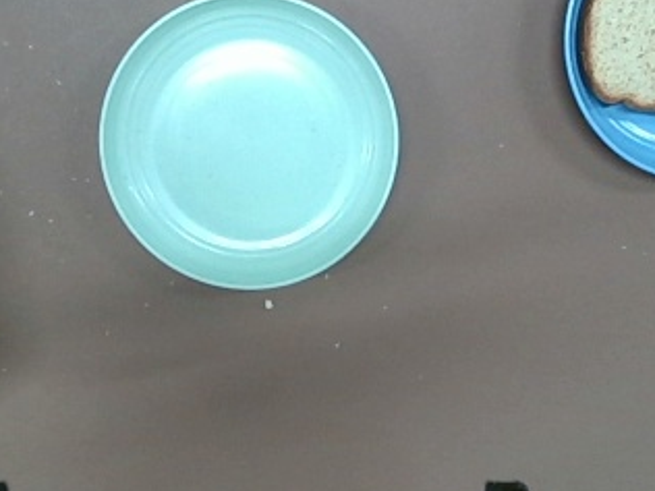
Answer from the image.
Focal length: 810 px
camera depth of the spot at pixel (376, 133): 21.3in
the spot at pixel (7, 398) z-depth: 22.8in
the spot at pixel (262, 92) camera depth: 21.2in
